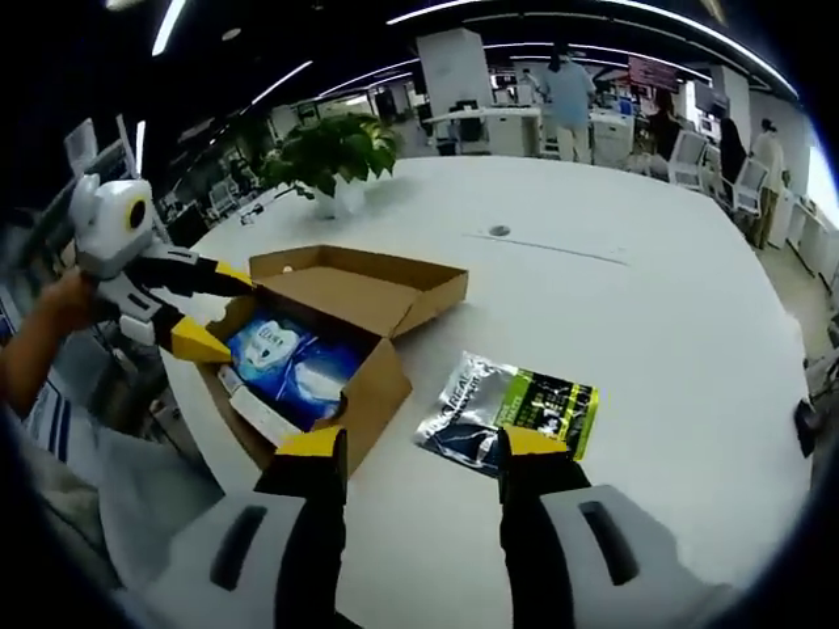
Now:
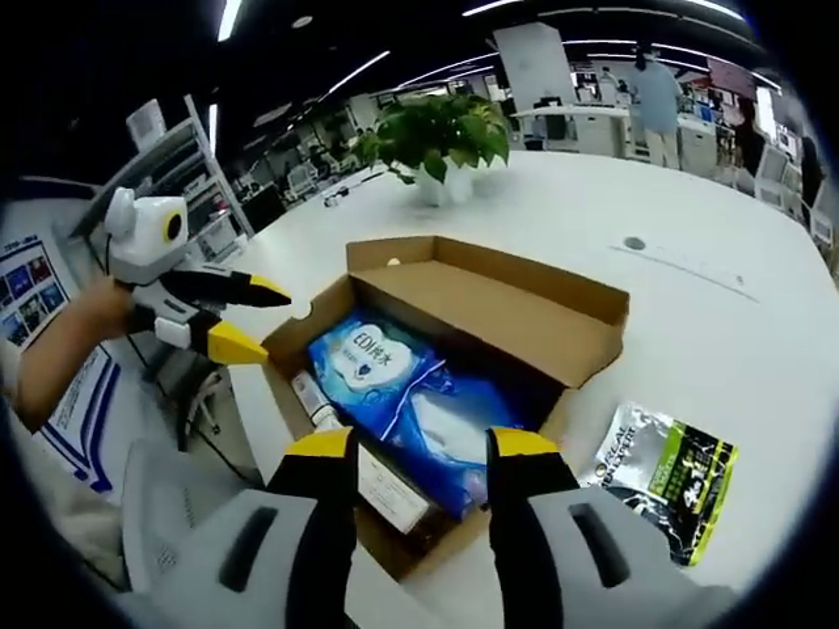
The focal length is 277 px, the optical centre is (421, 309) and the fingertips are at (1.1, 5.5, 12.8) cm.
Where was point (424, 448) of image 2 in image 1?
[299, 397]
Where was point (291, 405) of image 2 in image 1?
[218, 390]
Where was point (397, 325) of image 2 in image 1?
[288, 318]
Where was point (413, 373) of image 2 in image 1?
[296, 349]
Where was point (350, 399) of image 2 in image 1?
[256, 376]
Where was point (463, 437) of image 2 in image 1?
[324, 384]
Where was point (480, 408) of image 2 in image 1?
[338, 364]
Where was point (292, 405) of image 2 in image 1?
[219, 390]
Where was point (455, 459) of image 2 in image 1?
[318, 399]
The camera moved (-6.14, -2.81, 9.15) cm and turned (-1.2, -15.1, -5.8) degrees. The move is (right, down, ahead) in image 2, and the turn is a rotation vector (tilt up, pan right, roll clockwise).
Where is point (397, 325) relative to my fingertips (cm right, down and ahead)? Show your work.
Match in image 1: (288, 318)
Lens distortion: too large to triangulate
Estimated depth: about 31.1 cm
Right of the camera = (x - centre x) * depth / focal length = (397 - 421) * 31.1 / 277 = -2.7 cm
Down from the camera = (y - centre y) * depth / focal length = (325 - 309) * 31.1 / 277 = 1.8 cm
Offset = (right, down, depth) - fingertips = (-2.7, 1.8, 31.1) - (1.1, 5.5, 12.8) = (-3.8, -3.7, 18.3) cm
Is that point where the fingertips would close? no
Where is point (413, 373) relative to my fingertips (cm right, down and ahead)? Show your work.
Match in image 1: (296, 349)
Lens distortion: small
Without the rotation = (296, 349) rotated by (1.2, 15.1, 5.8) degrees = (374, 332)
Shift in y = 332 - 373 = -41 px
Pixels from centre = 332 - 309 = 23 px
Depth = (focal length * move down - pixels from centre * move ahead) / shift = (277 * (-2.81) - 23 * 9.15) / (-41) = (-778.37 - 210.45) / (-41) = -988.82 / (-41) = 24.1 cm
Right of the camera: about -0.6 cm
Down from the camera: about 5.7 cm
Offset = (right, down, depth) - fingertips = (-0.6, 5.7, 24.1) - (1.1, 5.5, 12.8) = (-1.7, 0.2, 11.3) cm
Is that point where the fingertips would close? no
